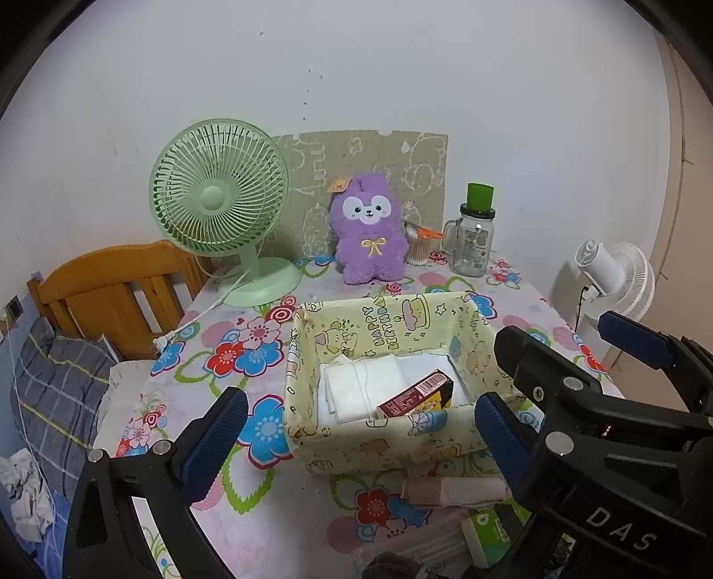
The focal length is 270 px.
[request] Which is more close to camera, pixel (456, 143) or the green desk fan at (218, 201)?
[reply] the green desk fan at (218, 201)
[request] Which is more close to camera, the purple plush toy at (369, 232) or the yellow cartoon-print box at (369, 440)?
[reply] the yellow cartoon-print box
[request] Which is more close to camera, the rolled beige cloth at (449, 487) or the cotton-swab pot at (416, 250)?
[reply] the rolled beige cloth
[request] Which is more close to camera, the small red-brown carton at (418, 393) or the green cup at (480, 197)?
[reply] the small red-brown carton
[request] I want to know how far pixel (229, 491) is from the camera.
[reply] approximately 0.208 m
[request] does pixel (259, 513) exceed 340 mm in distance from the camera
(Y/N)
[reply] N
